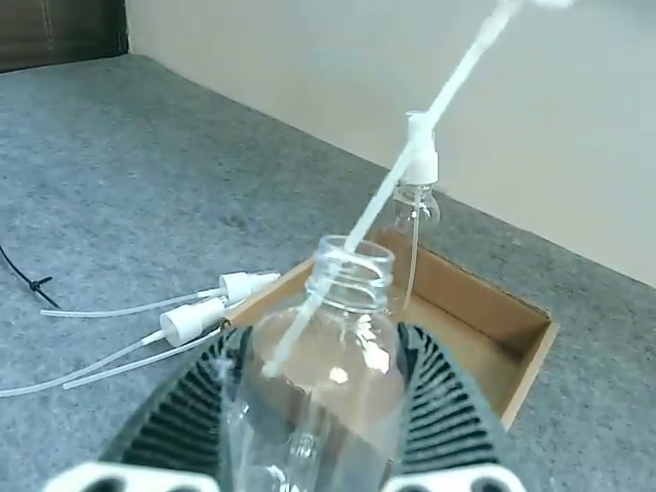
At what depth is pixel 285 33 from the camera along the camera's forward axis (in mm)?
538

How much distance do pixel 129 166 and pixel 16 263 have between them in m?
0.154

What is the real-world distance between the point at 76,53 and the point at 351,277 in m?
0.759

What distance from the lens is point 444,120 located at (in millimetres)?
473

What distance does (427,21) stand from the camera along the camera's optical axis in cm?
44.5

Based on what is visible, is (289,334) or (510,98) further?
(510,98)

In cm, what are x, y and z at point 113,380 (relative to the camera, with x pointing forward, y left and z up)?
(26.4, 12.9, -7.6)

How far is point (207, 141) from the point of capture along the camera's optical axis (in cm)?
51.3

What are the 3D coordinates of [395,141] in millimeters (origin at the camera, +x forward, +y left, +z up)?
(513, -62, 116)

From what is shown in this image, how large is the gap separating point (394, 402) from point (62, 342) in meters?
0.250

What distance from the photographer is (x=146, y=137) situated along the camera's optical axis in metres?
0.498

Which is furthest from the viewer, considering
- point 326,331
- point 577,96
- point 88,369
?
point 577,96

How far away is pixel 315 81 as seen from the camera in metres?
0.541

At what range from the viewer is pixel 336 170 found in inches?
19.94

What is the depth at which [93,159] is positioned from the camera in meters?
0.447

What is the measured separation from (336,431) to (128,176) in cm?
39.9

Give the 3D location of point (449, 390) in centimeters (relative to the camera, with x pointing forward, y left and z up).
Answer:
(9.5, -2.3, -3.0)

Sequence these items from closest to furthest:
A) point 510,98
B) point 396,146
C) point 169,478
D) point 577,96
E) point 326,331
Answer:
point 169,478
point 326,331
point 577,96
point 510,98
point 396,146

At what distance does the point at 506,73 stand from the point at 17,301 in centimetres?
42.8

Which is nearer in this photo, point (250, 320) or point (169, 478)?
point (169, 478)

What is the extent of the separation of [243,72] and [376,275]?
56.0 centimetres

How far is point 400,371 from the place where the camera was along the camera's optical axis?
108mm

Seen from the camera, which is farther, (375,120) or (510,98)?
(375,120)
